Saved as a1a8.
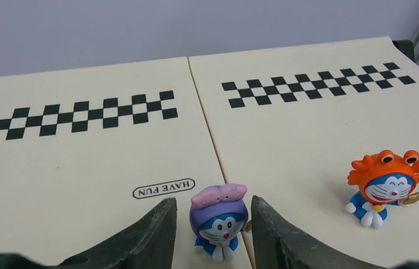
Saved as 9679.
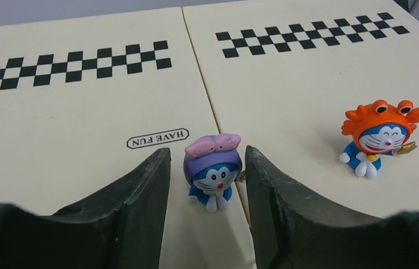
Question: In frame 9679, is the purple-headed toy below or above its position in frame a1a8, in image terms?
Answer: Above

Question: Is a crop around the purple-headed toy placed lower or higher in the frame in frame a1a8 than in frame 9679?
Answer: Lower

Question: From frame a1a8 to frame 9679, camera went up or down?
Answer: Down

